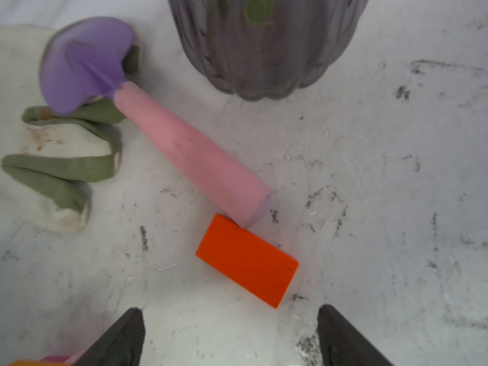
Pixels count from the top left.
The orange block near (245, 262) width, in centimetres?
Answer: 2.6 centimetres.
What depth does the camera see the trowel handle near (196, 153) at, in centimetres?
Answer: 11.4 centimetres.
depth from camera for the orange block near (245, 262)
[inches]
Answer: 4.6 inches.
